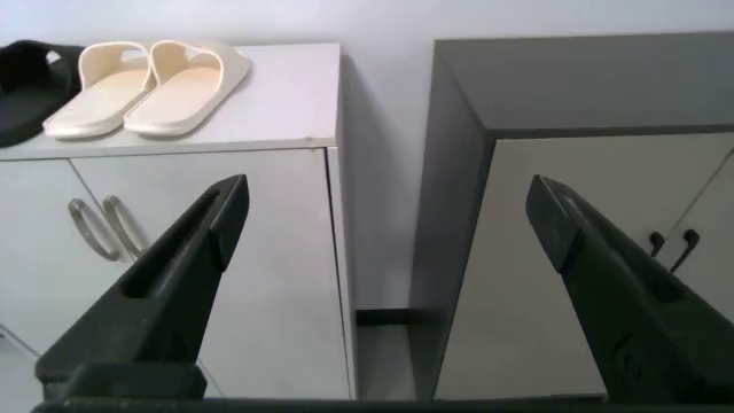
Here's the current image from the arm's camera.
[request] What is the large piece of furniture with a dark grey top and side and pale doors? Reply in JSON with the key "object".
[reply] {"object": "cabinet"}
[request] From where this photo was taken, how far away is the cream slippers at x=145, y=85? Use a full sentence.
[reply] The photo places the cream slippers at x=145, y=85 at a depth of 458 mm.
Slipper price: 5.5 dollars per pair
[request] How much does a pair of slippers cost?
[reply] 5.5 dollars
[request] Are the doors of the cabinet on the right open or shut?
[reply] The doors of the cabinet on the right are shut.
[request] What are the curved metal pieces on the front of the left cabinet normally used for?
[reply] Pulling the doors open
